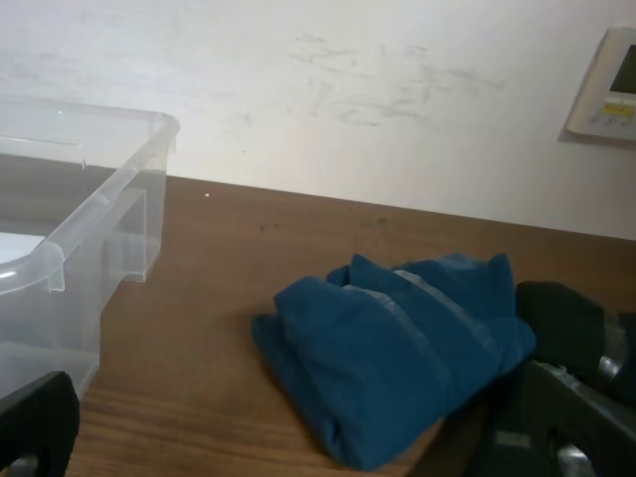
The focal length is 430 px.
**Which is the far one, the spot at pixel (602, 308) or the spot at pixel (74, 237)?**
The spot at pixel (602, 308)

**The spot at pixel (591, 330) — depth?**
37.8 centimeters

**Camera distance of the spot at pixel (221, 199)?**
57.9 centimeters

